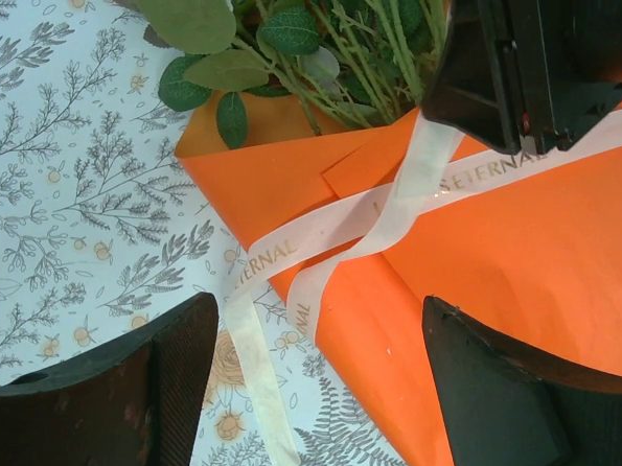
**Question:** If the image centre were the origin and the x-axis pointed left, would the paper at 507,261's x value be positive or negative?
A: positive
B: negative
**Answer:** B

**Question:** Which way should the gripper drift, right or left, to steer clear of the paper at 507,261?
A: left
B: right
**Answer:** A

